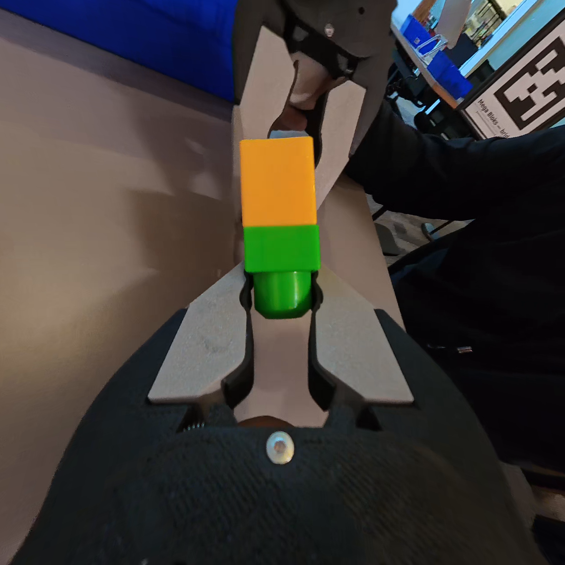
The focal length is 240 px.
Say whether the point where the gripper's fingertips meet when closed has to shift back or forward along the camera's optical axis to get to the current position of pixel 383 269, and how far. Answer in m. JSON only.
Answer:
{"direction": "forward", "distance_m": 0.143}

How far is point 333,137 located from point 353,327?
12.9cm

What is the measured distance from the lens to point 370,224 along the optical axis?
1.086ft

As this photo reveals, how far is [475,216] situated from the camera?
15.21 inches

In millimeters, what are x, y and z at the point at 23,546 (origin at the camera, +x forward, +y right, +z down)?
(41, -45, 45)

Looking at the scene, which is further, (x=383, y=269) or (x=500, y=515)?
(x=383, y=269)

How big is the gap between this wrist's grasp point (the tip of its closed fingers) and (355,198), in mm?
243

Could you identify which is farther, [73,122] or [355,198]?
[355,198]

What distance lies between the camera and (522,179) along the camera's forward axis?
318 millimetres

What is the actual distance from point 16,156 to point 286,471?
234 mm

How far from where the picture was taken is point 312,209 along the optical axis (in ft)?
0.322

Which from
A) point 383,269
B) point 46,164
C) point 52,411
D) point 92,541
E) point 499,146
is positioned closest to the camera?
point 92,541

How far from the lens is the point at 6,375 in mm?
110

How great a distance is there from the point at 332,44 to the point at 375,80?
3.5 cm

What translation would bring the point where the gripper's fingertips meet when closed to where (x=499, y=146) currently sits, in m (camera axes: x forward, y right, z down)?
(0.175, 0.300, -0.173)

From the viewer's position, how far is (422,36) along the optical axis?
1.957 metres

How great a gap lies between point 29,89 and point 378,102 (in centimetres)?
25.4

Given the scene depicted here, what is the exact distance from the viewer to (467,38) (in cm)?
265.8

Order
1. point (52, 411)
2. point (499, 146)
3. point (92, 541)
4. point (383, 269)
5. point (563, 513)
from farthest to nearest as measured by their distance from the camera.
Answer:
point (563, 513) > point (499, 146) > point (383, 269) > point (52, 411) > point (92, 541)

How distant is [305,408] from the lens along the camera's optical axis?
6.78 inches

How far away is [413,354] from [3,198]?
0.746 feet

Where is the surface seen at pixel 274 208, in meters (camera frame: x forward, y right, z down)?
(0.098, -0.003, -0.031)

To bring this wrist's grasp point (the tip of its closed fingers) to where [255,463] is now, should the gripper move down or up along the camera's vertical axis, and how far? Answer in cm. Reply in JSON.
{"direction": "down", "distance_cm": 5.1}

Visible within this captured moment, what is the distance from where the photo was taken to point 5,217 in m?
0.136

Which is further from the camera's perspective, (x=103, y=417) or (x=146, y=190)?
(x=146, y=190)

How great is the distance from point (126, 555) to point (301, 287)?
84 mm

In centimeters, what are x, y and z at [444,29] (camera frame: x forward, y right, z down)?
(172.9, 118.3, -184.2)
